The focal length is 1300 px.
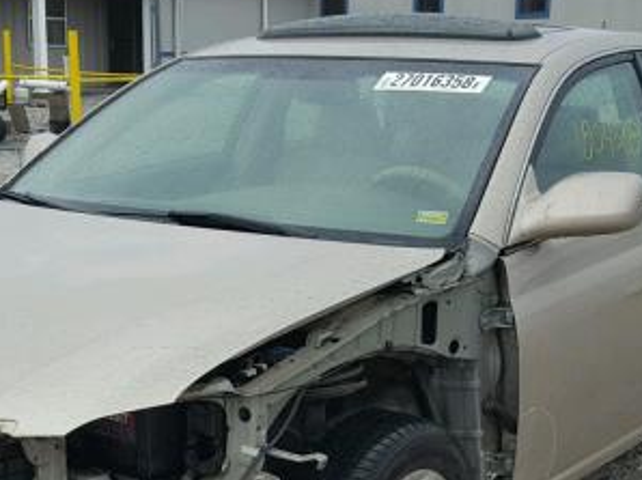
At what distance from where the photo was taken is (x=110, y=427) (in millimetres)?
2965

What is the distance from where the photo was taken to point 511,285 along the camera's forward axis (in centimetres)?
364

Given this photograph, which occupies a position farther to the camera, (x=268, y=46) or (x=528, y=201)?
(x=268, y=46)

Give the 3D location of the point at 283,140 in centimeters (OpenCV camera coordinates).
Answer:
(-12, -31, 415)

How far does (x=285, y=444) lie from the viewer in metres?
3.30

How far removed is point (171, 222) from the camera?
380cm

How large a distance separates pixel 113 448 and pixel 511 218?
1347mm

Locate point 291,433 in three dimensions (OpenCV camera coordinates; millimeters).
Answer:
(-74, 497, 3326)

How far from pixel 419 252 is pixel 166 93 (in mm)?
1486

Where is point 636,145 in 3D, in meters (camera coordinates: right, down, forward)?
(1.04, -0.31, 4.47)

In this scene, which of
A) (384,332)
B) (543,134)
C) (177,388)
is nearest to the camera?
(177,388)

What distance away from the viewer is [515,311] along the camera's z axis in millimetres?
3629

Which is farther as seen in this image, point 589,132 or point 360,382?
point 589,132

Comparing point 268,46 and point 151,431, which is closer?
point 151,431

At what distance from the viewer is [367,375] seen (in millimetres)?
3500

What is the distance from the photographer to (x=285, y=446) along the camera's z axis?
330 centimetres

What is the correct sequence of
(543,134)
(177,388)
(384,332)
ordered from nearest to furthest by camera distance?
1. (177,388)
2. (384,332)
3. (543,134)

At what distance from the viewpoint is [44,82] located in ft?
65.6

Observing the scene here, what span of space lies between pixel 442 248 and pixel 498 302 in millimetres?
232

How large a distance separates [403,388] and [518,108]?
36.3 inches

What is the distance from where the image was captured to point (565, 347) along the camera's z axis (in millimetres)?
3832

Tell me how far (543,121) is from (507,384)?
81 centimetres

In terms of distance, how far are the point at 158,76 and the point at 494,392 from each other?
74.3 inches
